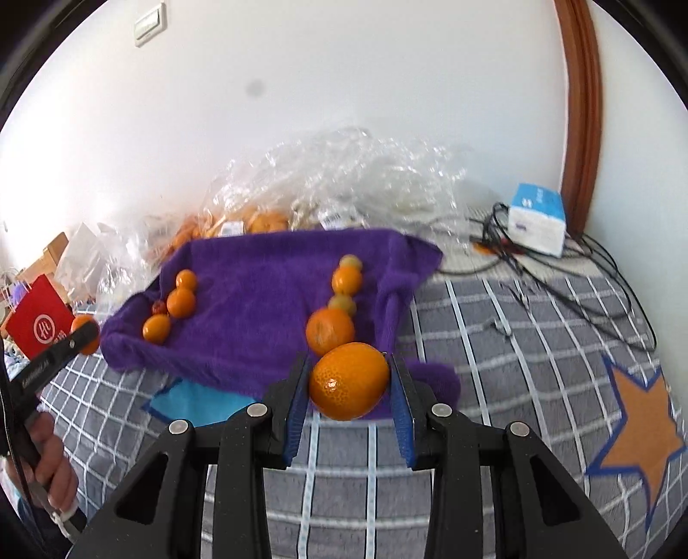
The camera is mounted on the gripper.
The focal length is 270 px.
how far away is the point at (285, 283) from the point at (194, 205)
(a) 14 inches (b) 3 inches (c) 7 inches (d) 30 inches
(a) 14 inches
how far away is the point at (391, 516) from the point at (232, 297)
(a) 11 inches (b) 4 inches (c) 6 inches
(a) 11 inches
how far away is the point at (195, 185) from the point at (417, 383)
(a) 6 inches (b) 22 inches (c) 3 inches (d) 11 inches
(b) 22 inches
